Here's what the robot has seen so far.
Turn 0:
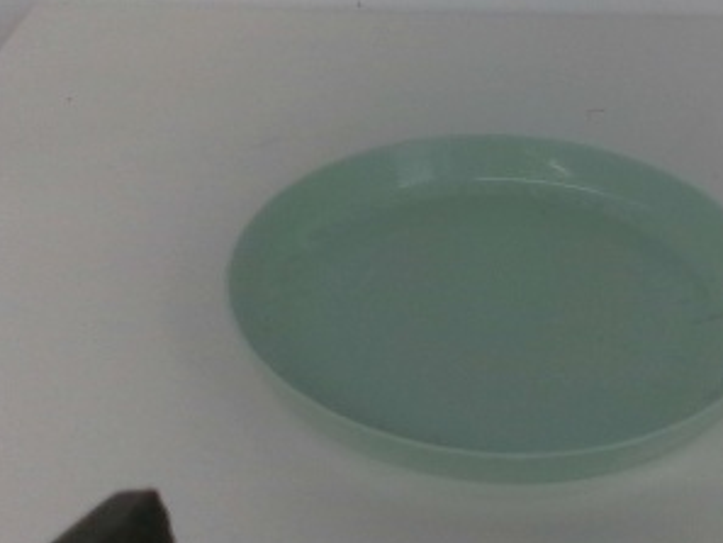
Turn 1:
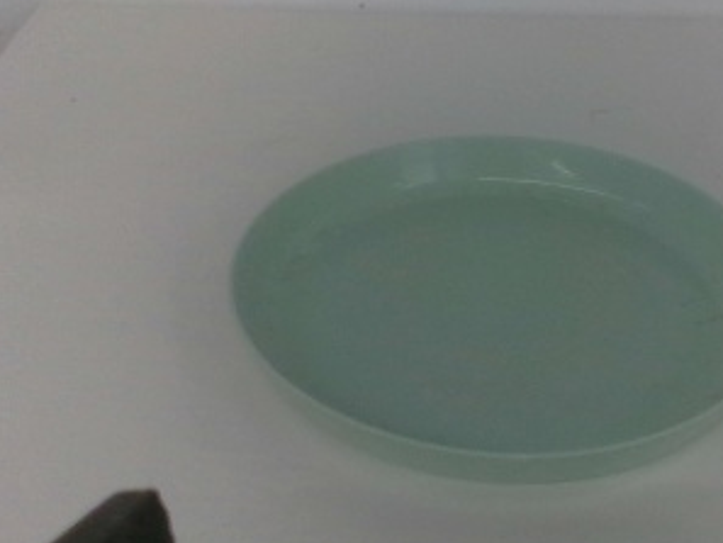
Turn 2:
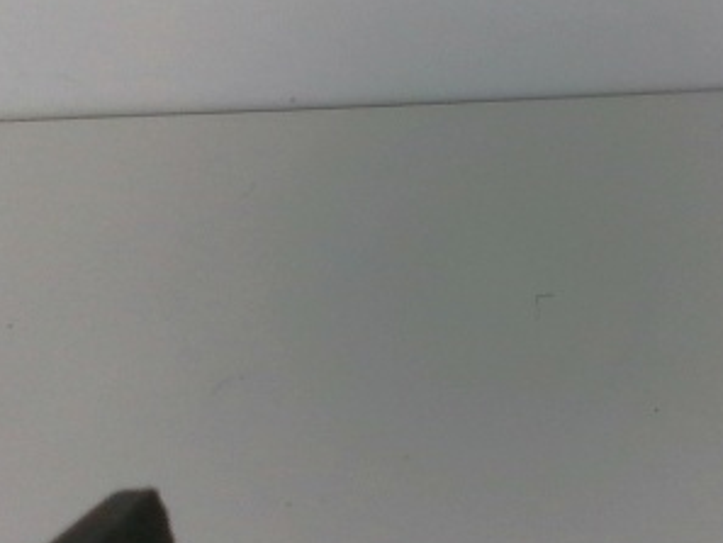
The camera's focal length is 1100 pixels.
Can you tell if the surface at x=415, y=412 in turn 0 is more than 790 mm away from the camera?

No.

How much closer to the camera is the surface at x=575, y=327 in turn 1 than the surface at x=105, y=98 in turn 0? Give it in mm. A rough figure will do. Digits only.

164

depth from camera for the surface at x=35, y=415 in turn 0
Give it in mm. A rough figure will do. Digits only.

344

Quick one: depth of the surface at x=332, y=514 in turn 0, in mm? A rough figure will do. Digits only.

303

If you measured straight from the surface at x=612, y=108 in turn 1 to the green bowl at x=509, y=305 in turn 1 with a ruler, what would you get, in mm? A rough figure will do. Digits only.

173

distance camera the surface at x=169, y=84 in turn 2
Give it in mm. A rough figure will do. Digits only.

557

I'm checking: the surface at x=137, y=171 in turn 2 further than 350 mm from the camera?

Yes.

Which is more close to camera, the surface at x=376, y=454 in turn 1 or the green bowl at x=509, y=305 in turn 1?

surface at x=376, y=454 in turn 1

